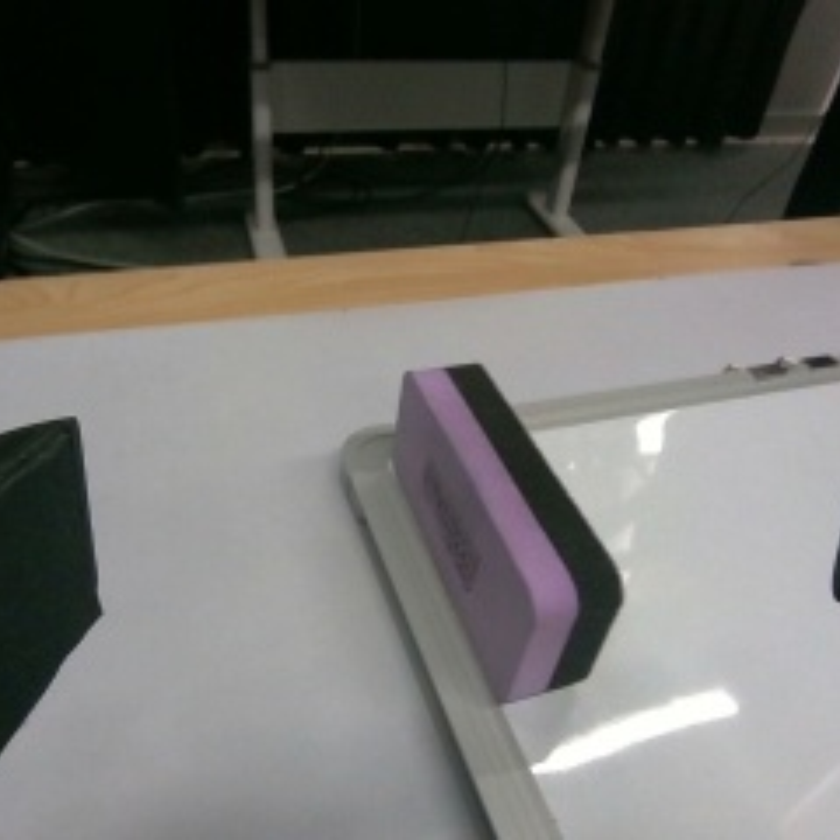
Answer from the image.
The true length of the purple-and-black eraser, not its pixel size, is one hundred eleven millimetres.
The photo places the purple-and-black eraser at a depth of two hundred four millimetres.
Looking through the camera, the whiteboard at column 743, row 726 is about two hundred twenty-seven millimetres away.
